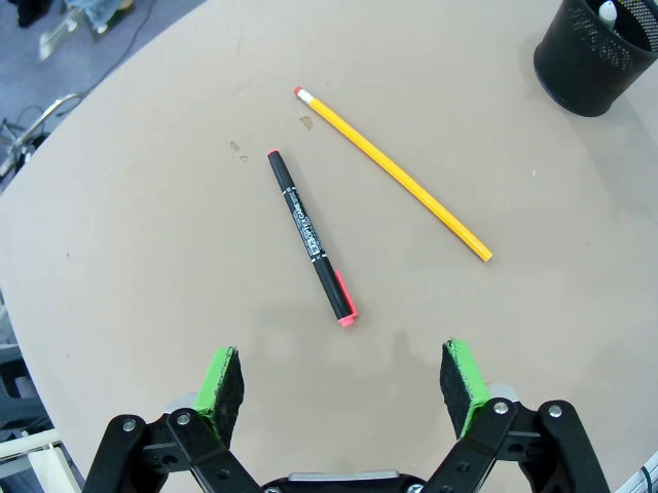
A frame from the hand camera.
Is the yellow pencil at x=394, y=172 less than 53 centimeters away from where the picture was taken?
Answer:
Yes.
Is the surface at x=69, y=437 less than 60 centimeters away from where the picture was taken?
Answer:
Yes.
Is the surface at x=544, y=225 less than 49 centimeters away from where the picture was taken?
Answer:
Yes.
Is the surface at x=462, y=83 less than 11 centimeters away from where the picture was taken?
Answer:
No.
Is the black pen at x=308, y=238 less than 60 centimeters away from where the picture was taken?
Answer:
Yes.
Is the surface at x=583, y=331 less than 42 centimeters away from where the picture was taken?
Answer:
Yes.
